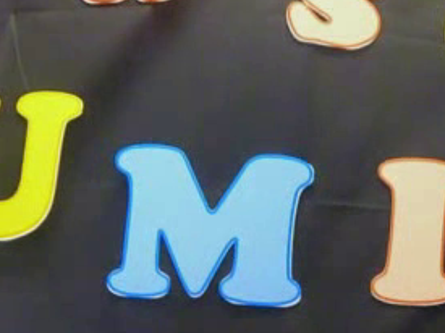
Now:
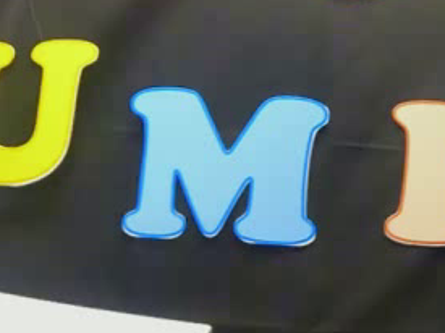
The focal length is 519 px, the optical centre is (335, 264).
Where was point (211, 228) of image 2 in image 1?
[196, 289]
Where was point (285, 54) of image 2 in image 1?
[270, 110]
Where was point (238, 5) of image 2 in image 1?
[223, 59]
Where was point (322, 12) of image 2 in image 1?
[307, 66]
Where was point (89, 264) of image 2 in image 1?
[74, 321]
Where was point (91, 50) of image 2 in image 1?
[76, 104]
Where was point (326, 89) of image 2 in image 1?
[311, 147]
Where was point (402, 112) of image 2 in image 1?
[388, 170]
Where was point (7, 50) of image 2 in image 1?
out of view
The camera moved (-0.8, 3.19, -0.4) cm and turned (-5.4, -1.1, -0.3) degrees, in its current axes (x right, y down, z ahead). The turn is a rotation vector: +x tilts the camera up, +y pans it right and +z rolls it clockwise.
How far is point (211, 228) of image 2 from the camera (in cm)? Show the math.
Match in image 1: (196, 289)
Lens distortion: too large to triangulate
Depth by eye: about 87.5 cm
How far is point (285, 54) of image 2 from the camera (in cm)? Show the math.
Match in image 1: (270, 110)
Lens distortion: too large to triangulate
Depth by eye: about 82.6 cm
